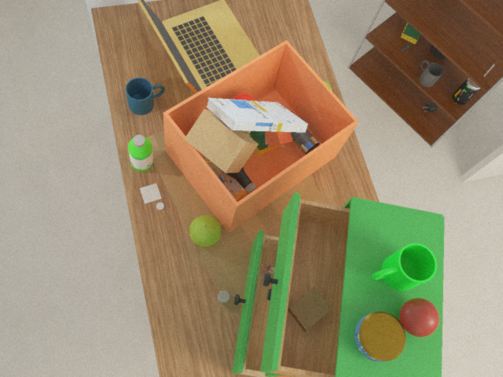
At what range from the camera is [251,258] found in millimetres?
1378

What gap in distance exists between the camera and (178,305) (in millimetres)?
1348

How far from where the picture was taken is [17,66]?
7.766 ft

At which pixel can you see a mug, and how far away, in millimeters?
[140,93], 1548 millimeters

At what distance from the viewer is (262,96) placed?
5.240 feet

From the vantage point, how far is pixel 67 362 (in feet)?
6.423

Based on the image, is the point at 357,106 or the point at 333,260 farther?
the point at 357,106

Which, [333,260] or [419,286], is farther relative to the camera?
[333,260]

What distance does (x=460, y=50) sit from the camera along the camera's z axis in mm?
2096

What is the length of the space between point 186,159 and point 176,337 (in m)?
0.452

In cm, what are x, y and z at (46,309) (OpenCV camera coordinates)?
(-78.6, 46.3, 201.5)

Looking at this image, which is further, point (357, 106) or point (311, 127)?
point (357, 106)

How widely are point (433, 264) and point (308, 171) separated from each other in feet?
1.927

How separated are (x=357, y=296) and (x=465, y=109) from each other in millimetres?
1607

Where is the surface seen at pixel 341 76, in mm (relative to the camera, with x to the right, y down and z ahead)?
(442, -550, 2576)

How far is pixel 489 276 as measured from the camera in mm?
2301

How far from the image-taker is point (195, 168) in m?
1.340

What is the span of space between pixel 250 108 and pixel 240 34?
0.457 m

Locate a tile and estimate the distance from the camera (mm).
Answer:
(150, 193), 1443 mm
